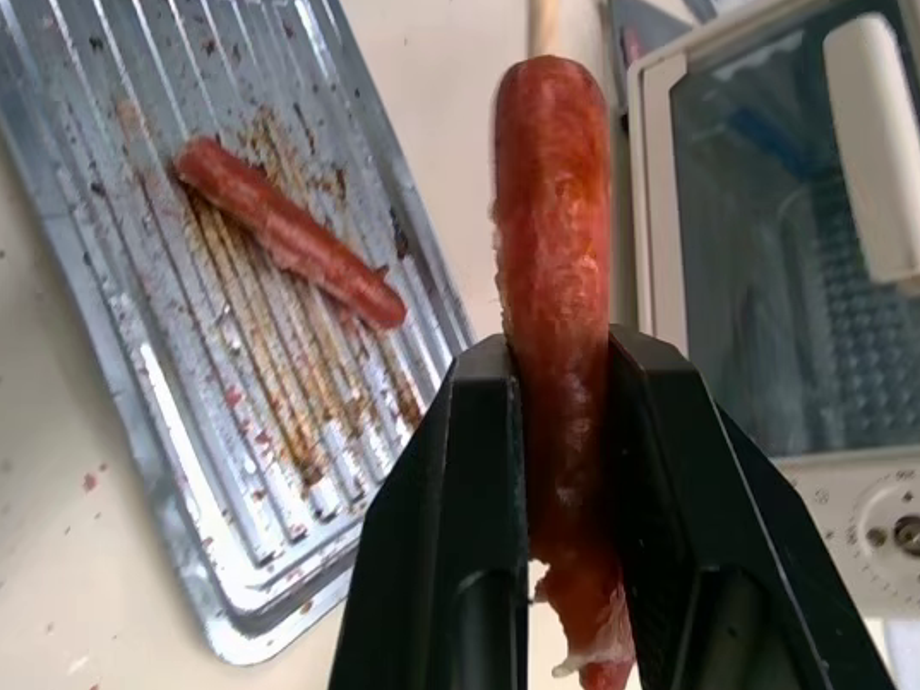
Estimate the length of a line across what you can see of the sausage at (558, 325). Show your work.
Real span ~ 8.2 cm
Endpoints: (545, 56), (575, 670)
Span in the image = sqrt((575 - 545)**2 + (670 - 56)**2) = 615 px
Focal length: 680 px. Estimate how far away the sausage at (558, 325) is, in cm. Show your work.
Distance = focal length * real span / span in the image = 680 * 8.2 / 615 = 9.1 cm
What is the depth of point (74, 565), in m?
0.174
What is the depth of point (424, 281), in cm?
27.7
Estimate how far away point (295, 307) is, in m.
0.234
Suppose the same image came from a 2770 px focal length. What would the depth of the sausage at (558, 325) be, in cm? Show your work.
Distance = focal length * real span / span in the image = 2770 * 8.2 / 615 = 36.9 cm
